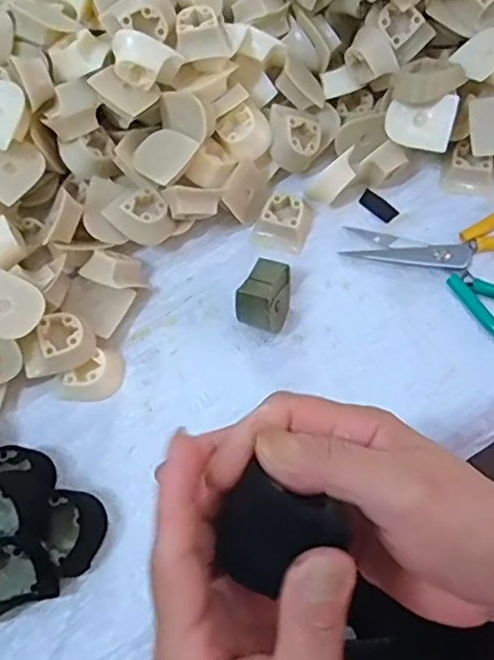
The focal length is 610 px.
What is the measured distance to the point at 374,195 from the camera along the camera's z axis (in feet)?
1.582

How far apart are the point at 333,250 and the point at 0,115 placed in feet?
0.875

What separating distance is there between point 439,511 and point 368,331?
23.6 centimetres

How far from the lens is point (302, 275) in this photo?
0.467 metres

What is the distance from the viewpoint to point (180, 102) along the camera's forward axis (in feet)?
1.484

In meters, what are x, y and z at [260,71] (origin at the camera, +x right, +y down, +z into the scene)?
(0.011, -0.205, 0.474)

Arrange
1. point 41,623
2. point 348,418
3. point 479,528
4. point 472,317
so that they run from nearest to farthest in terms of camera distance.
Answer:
point 479,528, point 348,418, point 41,623, point 472,317

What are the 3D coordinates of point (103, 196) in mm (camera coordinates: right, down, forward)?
(-109, -103, 467)

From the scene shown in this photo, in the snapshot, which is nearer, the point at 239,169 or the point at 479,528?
the point at 479,528

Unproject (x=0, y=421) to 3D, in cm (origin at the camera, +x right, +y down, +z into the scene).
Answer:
(-17.6, 6.5, 45.1)

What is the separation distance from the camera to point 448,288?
44.8cm

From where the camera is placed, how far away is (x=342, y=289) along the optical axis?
45.9 cm

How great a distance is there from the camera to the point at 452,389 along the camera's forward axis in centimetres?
42.0

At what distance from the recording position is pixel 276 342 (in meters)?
0.451

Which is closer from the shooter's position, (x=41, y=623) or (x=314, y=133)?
(x=41, y=623)

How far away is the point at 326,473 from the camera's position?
0.226 meters

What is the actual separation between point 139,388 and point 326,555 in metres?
0.264

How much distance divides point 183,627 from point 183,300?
0.945 ft

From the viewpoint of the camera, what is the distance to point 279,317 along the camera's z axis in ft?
1.472

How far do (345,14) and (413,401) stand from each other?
0.308 m

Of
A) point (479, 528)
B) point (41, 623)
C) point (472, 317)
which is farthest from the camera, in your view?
point (472, 317)

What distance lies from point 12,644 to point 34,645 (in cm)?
1.4

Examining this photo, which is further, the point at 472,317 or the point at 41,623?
the point at 472,317
